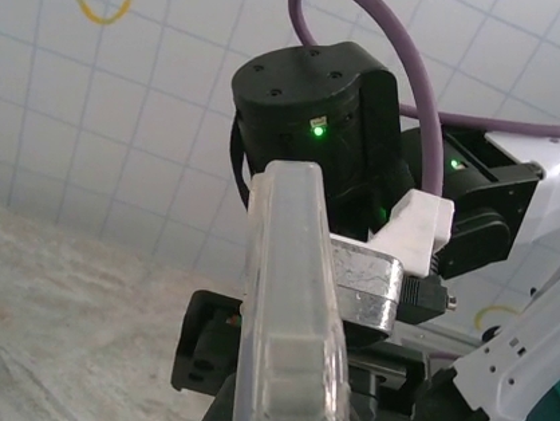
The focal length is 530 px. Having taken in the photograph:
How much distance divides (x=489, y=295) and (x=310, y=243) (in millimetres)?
811

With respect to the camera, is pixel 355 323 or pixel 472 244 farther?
pixel 472 244

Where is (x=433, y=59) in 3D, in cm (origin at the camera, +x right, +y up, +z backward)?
(19.0, 18.6, -65.4)

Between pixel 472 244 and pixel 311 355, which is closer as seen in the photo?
pixel 311 355

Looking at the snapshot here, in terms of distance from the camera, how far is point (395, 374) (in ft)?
0.69

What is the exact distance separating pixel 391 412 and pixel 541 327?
0.906ft

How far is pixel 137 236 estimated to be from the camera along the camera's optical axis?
30.19 inches

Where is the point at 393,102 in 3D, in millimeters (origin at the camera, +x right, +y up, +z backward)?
(51, 48, -237)

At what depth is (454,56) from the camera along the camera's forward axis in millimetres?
653

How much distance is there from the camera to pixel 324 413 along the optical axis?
0.06 metres

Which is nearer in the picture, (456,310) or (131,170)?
(131,170)

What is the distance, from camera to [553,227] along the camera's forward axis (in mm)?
312

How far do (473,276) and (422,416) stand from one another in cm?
36.3

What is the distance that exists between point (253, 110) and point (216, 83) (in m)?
0.47

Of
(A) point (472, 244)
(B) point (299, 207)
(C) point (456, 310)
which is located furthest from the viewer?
(C) point (456, 310)

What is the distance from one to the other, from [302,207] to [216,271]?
28.36 inches

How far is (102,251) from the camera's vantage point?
67.4 cm

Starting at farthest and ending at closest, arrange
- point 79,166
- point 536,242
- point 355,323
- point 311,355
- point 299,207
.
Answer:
point 536,242 > point 79,166 > point 355,323 > point 299,207 > point 311,355

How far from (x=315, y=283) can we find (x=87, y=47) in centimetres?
65.0

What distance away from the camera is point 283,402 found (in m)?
0.06

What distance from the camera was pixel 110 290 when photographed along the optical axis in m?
0.62

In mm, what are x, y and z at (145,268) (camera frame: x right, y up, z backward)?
(-175, -76, -680)

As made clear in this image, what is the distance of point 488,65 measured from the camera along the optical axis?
65.8 cm
